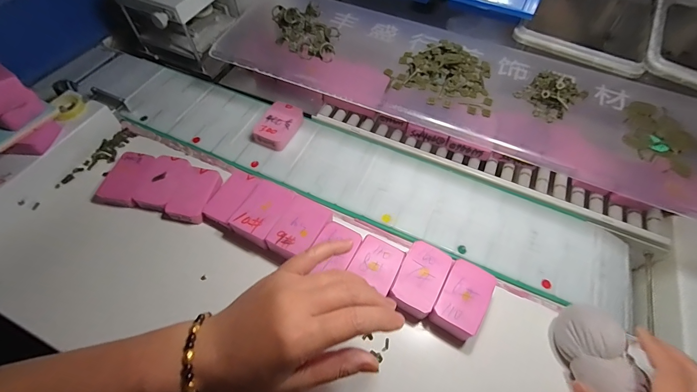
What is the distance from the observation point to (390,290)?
338 millimetres

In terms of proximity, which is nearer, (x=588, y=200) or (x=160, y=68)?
(x=588, y=200)

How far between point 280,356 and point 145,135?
16.41 inches

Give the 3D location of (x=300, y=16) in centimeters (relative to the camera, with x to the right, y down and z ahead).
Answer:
(-6.3, -23.4, 43.2)

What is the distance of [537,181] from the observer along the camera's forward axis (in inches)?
18.02

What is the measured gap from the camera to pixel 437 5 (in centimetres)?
64.8

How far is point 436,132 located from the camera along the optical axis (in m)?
0.466

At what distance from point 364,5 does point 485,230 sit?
1.785 ft

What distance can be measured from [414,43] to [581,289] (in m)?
0.357

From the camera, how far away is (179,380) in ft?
0.725

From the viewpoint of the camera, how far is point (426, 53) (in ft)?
1.352

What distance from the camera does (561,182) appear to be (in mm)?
455

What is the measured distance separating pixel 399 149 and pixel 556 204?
0.217m

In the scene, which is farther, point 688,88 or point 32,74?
point 32,74

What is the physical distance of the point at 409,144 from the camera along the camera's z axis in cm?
48.5

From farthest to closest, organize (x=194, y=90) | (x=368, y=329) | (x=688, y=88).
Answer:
(x=194, y=90), (x=688, y=88), (x=368, y=329)

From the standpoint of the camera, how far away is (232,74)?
1.848ft

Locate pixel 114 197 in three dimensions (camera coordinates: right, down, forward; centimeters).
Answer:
(-29.1, 0.2, 41.3)

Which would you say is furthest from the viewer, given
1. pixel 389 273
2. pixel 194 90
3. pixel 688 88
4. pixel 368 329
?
pixel 194 90

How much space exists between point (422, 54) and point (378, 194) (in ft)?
0.595

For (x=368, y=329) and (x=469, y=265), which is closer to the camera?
(x=368, y=329)

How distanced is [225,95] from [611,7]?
61.4 centimetres

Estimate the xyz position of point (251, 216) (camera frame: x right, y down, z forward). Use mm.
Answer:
(-111, 23, 376)
